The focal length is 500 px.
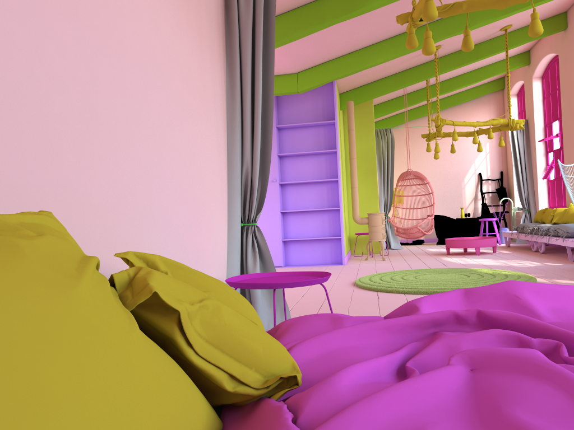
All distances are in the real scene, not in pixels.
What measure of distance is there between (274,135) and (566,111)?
5212mm

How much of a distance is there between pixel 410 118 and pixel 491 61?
280cm

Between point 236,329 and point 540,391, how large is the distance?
0.67m

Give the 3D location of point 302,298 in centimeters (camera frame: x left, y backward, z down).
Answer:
(-15, -485, 76)

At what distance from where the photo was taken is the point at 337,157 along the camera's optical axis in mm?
8026

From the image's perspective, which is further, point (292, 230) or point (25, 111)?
point (292, 230)

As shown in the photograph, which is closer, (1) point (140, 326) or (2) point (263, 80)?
(1) point (140, 326)

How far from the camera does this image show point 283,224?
27.6 feet

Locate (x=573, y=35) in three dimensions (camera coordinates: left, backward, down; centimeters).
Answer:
(-481, -836, -312)

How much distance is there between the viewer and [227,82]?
3600 millimetres

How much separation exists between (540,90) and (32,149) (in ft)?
36.7

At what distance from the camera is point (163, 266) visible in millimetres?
1609

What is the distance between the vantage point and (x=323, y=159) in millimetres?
8291

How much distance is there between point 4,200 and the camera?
4.45ft

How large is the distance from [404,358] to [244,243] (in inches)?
90.7

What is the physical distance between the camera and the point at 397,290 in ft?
15.9

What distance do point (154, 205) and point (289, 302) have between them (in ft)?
8.51

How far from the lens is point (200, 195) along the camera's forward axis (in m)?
2.93

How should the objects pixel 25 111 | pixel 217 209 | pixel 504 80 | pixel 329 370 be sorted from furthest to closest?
pixel 504 80
pixel 217 209
pixel 25 111
pixel 329 370

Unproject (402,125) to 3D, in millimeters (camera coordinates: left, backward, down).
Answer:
(-3050, -13160, -2519)

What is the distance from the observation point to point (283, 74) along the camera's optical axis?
7.32 meters

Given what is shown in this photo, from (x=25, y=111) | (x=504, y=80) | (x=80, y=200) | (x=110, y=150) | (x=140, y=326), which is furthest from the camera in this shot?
(x=504, y=80)

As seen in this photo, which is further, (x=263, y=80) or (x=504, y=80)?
(x=504, y=80)
